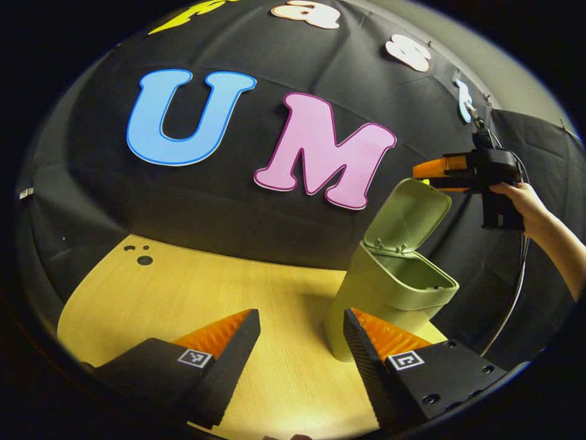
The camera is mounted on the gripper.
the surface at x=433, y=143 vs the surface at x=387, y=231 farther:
the surface at x=433, y=143
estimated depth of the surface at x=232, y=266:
627 mm
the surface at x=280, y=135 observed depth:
456 mm
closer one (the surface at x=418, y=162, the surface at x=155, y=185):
the surface at x=155, y=185
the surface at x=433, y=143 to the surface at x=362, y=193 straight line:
368 mm
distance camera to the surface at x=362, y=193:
564 mm
